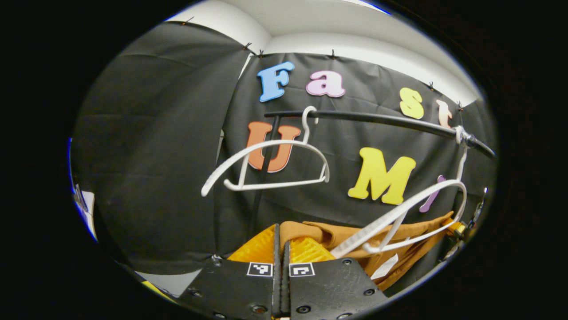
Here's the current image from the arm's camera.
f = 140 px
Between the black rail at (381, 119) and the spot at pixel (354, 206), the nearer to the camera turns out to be the black rail at (381, 119).
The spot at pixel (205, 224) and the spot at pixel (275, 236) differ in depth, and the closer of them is the spot at pixel (275, 236).
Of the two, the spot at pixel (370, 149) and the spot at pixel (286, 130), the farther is the spot at pixel (286, 130).
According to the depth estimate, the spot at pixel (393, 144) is 56 centimetres from the camera.
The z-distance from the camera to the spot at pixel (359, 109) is 61 centimetres.
